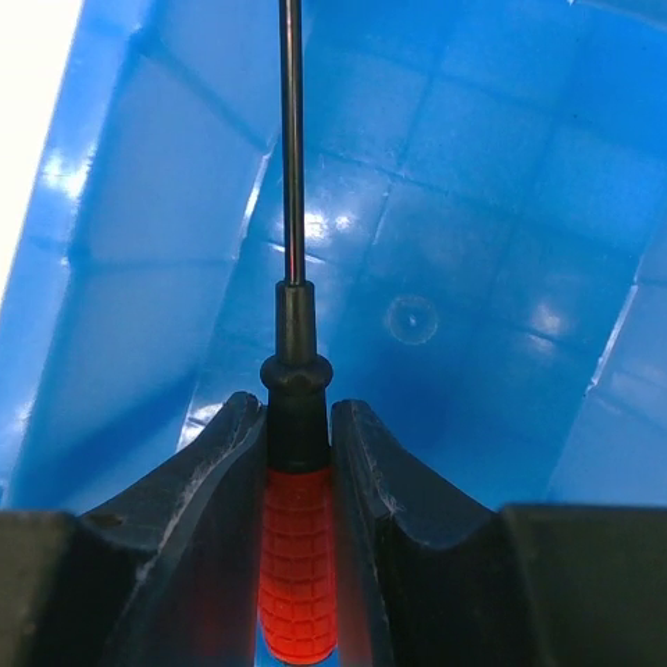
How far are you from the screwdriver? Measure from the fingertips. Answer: About 4 cm.
